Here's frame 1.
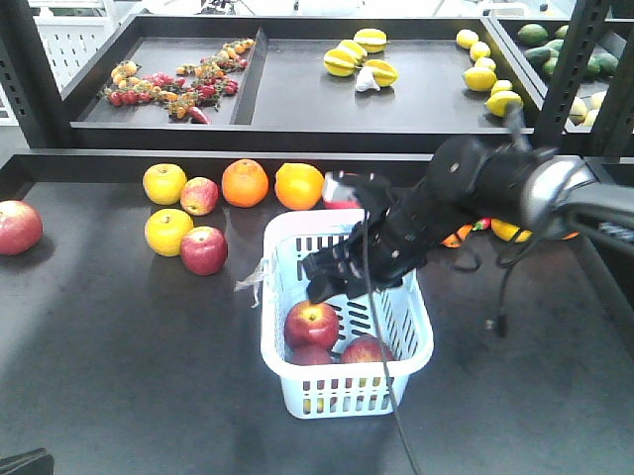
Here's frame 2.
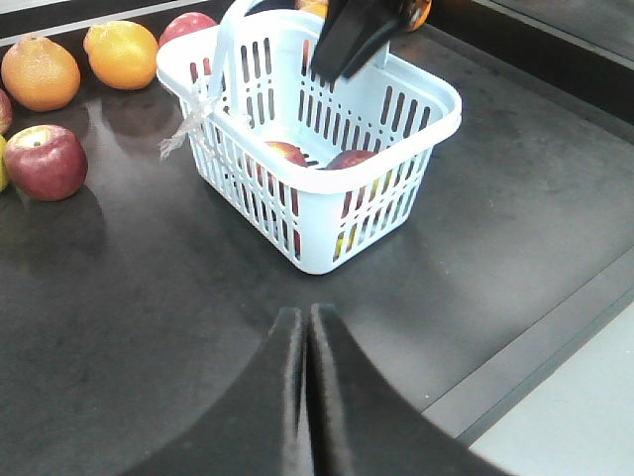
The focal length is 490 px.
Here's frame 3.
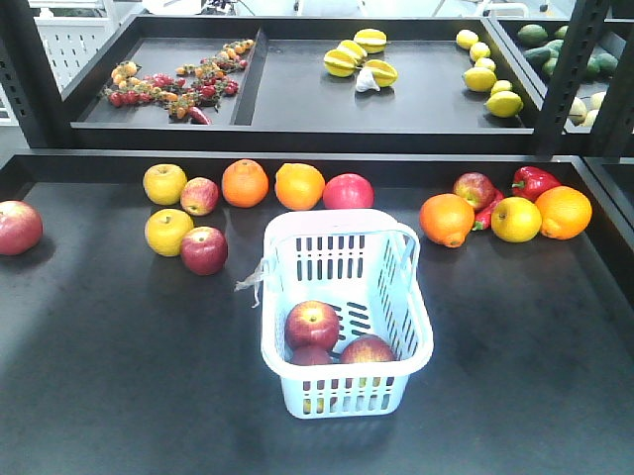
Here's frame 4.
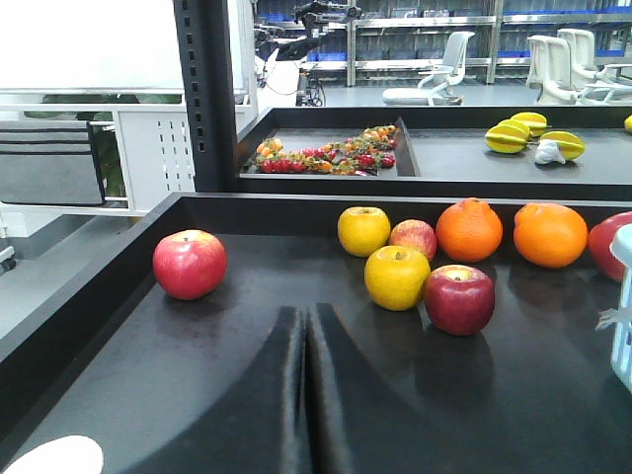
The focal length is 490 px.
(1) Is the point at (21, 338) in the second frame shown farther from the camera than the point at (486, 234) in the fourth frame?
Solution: no
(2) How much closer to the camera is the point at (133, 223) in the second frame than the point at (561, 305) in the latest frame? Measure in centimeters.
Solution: 11 centimetres
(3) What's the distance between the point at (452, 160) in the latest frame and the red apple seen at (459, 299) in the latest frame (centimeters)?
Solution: 76 centimetres
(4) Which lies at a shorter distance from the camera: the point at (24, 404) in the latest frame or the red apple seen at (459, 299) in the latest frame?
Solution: the point at (24, 404) in the latest frame
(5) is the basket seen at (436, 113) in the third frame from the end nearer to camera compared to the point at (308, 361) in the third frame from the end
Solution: no
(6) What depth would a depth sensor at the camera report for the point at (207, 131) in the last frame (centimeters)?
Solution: 83 centimetres
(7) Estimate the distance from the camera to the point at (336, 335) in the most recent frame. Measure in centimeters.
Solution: 10 centimetres
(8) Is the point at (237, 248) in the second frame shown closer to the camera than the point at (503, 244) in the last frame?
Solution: yes
